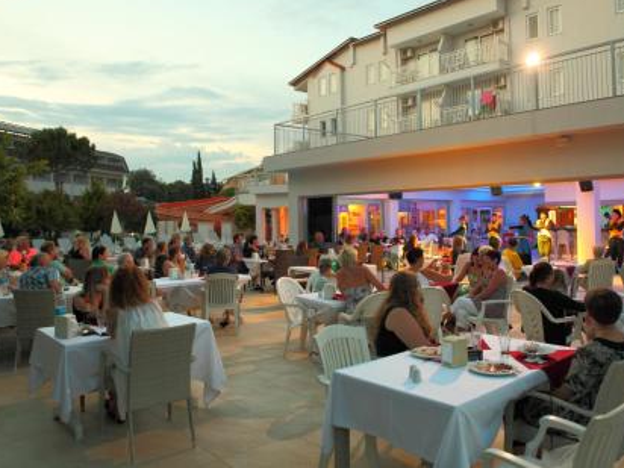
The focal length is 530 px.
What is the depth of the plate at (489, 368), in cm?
325.6
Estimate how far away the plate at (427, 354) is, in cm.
362.4
